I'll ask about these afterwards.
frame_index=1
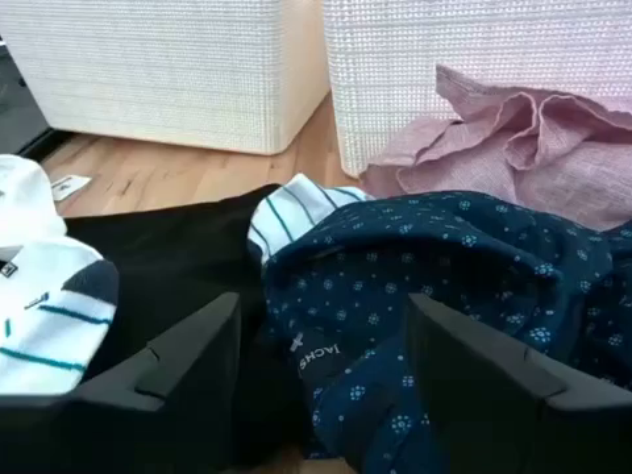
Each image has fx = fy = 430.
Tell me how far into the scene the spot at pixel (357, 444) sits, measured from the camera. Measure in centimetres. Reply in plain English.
Looks like 13.5cm.
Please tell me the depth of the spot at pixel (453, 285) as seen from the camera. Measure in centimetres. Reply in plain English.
18.6cm from the camera.
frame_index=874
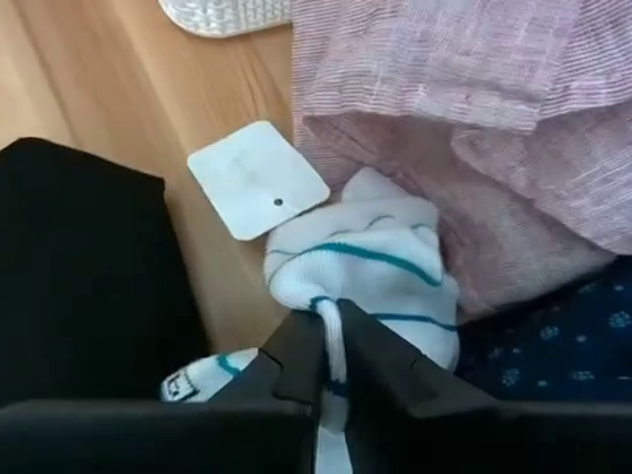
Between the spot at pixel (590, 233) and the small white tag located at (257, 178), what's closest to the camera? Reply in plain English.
I'd say the spot at pixel (590, 233).
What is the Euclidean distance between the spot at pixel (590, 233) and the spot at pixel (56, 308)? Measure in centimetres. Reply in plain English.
That's roughly 15.6cm.
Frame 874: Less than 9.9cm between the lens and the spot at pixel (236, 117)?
No
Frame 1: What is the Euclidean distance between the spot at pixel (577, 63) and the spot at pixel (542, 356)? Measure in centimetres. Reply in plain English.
They're about 31.2cm apart.
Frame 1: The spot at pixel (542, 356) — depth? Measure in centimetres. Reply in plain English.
About 7.4cm from the camera.
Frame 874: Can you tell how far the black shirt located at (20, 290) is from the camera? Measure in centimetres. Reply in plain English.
About 13.1cm from the camera.
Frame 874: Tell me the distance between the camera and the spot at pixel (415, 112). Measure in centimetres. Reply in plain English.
That's 10.9cm.
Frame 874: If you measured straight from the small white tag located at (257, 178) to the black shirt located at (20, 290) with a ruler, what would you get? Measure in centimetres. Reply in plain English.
8.6cm or so.
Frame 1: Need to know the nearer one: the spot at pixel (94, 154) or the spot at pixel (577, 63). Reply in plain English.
Going with the spot at pixel (577, 63).
